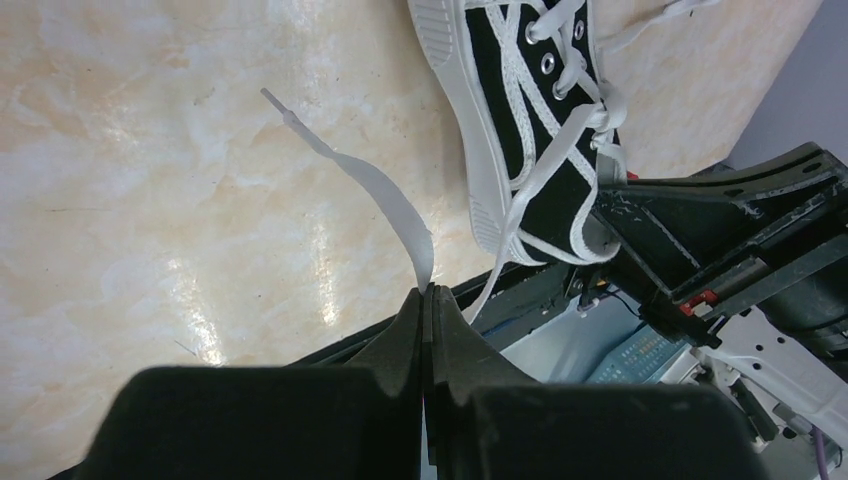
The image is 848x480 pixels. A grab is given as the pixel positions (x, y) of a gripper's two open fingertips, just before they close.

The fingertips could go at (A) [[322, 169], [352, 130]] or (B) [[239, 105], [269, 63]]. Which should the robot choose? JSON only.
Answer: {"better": "A", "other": "misses"}

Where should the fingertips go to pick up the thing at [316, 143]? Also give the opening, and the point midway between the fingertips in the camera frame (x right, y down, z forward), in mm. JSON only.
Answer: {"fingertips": [[315, 175], [359, 122]], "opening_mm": 31, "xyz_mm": [-42, -41, 195]}

